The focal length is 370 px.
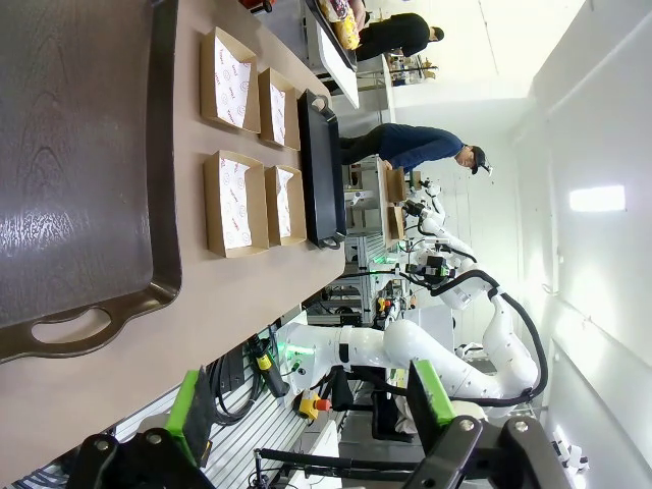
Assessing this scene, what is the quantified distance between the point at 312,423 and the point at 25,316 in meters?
1.139

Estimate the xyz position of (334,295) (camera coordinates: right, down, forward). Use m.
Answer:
(0.111, 0.320, 2.677)

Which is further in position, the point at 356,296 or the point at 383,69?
the point at 383,69

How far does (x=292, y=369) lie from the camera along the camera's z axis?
1007 millimetres

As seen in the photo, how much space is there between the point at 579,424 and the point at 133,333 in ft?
11.951

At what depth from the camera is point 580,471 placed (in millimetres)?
698

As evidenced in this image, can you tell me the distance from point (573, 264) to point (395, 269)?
76.04 inches

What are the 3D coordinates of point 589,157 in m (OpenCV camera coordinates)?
(2.298, -0.805, 2.484)

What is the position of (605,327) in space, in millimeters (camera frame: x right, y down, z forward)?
(2266, 598, 2261)

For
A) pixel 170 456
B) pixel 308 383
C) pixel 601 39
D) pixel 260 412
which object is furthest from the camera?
pixel 601 39

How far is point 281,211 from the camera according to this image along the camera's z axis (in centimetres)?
72.5

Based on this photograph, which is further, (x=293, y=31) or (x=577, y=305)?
(x=577, y=305)

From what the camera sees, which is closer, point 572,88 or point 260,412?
point 260,412

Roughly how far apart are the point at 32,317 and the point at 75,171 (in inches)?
5.22

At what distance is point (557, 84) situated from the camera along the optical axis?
2.884 metres

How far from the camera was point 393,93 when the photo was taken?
4.062 meters

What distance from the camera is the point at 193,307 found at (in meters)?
0.445

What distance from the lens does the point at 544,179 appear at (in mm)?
3620

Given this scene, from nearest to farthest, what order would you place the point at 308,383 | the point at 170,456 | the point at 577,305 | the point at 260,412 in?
the point at 170,456, the point at 260,412, the point at 308,383, the point at 577,305

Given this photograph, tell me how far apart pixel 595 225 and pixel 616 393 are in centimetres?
138.6

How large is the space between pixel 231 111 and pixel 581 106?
330.3 centimetres

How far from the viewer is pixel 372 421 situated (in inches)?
127.47

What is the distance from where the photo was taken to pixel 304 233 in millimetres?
822
